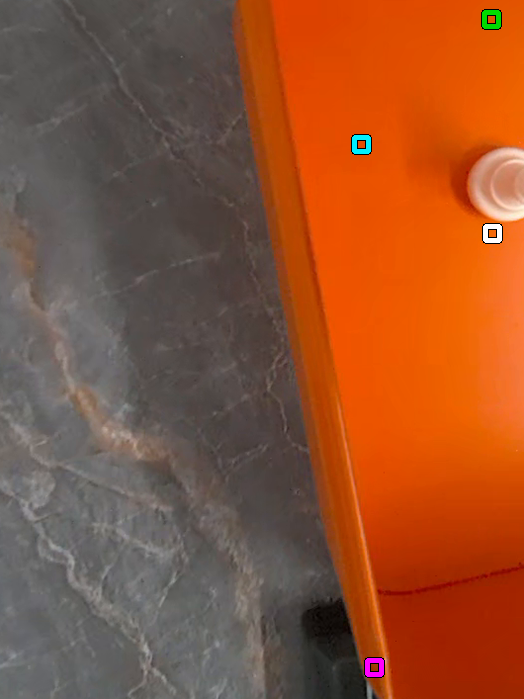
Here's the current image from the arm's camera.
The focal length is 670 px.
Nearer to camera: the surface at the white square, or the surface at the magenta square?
The surface at the magenta square sits closer.
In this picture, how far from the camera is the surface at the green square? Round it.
It's 0.16 m away.
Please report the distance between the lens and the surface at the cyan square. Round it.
It's 0.17 m away.
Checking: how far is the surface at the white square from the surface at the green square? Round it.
They're about 0.06 m apart.
